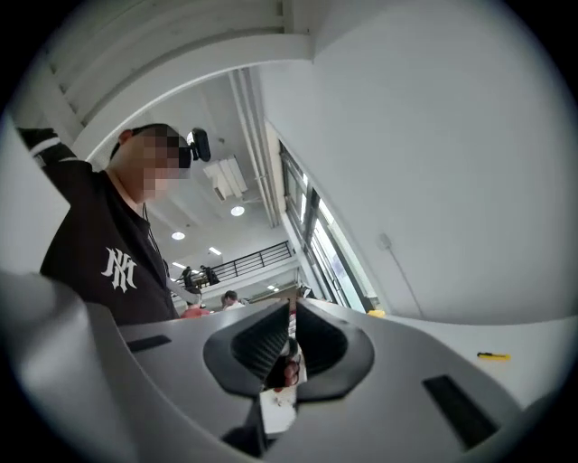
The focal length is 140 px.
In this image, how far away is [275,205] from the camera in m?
5.836

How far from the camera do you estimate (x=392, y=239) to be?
74.7cm

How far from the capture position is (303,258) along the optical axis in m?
5.054

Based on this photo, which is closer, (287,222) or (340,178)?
(340,178)

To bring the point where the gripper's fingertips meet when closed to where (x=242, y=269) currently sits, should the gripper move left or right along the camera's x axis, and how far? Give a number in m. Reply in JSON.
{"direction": "left", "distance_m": 2.353}

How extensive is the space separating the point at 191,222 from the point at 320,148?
23.883 ft

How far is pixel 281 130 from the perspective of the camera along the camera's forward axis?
201.0 centimetres

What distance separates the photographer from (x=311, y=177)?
1570 millimetres

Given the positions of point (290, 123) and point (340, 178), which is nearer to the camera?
point (340, 178)

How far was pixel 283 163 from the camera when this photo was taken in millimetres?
3946

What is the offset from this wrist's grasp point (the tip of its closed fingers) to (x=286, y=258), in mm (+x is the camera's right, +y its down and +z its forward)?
(-204, 1231, 6126)

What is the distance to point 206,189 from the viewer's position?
501.4 centimetres

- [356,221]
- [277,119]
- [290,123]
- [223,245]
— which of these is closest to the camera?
[356,221]

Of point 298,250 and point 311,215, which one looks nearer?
point 311,215

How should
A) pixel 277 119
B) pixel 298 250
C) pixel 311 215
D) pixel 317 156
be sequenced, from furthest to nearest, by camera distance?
pixel 298 250 → pixel 311 215 → pixel 277 119 → pixel 317 156

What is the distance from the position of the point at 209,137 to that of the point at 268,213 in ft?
12.560

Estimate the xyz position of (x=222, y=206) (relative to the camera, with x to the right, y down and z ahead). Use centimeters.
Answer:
(-330.7, -115.0, 610.9)

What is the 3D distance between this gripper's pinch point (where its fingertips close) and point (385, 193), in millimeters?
856

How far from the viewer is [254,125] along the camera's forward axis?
285.0 cm

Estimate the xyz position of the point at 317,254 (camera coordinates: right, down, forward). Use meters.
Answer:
(0.739, 0.680, 3.777)

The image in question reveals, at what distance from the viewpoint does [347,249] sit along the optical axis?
207.5cm

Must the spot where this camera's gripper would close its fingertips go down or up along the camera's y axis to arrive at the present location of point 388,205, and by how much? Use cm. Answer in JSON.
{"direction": "up", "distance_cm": 20.0}

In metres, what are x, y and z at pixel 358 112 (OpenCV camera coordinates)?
(0.394, -0.697, 0.607)

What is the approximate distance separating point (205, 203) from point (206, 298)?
4.596 m

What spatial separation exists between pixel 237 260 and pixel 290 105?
655.2 cm

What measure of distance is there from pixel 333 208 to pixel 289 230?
435.4 centimetres

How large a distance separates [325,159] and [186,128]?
4380 mm
